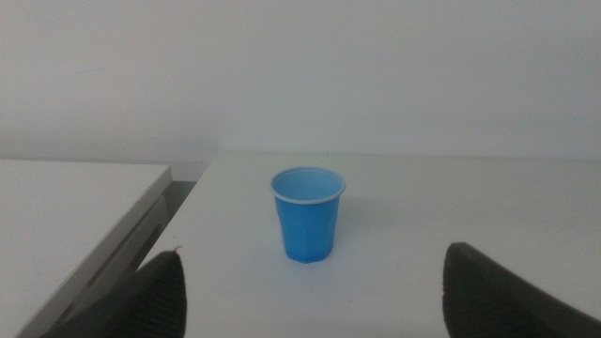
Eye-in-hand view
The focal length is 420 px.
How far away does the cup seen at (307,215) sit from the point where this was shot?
37.2 cm.
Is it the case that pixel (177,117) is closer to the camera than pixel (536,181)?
No.
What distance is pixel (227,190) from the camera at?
54.9 cm.
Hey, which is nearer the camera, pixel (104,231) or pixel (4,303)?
Pixel (4,303).
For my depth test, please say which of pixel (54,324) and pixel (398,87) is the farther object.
Pixel (398,87).
